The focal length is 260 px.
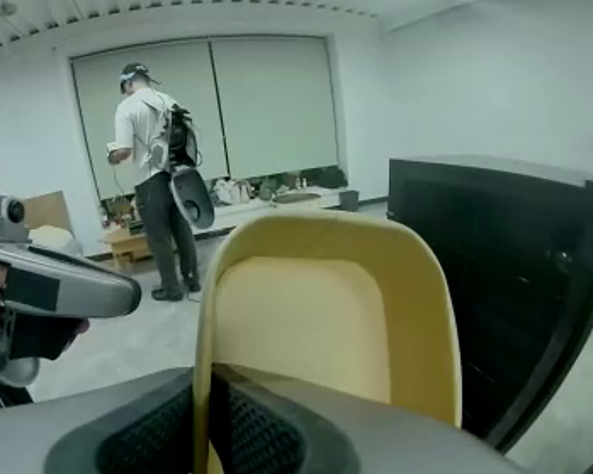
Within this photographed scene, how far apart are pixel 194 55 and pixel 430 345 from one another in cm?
372.2

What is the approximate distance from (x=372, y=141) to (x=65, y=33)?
14.761 feet

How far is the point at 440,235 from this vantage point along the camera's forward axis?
0.516 meters

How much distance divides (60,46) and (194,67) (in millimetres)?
1695

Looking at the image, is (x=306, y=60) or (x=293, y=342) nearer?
(x=293, y=342)

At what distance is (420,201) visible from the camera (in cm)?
50.9

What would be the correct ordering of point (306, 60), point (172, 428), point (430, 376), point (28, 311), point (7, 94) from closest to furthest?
1. point (172, 428)
2. point (28, 311)
3. point (430, 376)
4. point (7, 94)
5. point (306, 60)

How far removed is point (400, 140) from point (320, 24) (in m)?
2.126

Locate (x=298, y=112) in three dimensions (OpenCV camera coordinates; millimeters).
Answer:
(92, -1786, 3606)

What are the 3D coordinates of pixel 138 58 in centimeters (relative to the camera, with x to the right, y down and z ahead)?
(-176.4, -225.1, 235.6)

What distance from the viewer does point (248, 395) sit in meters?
0.079

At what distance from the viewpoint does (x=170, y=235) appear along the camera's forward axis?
1701 millimetres

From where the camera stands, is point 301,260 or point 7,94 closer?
point 301,260

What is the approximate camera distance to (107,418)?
0.049m

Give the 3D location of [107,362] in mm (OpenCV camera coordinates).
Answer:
(-1119, 812, 1203)

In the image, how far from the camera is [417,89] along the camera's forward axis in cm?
368.2

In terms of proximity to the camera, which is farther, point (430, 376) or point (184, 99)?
point (184, 99)

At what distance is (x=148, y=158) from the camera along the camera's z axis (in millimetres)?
1436

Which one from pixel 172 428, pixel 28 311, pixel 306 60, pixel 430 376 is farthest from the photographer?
pixel 306 60

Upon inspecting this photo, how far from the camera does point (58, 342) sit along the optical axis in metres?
0.126

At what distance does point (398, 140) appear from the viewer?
4.182 meters

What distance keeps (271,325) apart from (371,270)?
69 mm

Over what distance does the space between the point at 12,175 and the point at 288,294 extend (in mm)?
3712
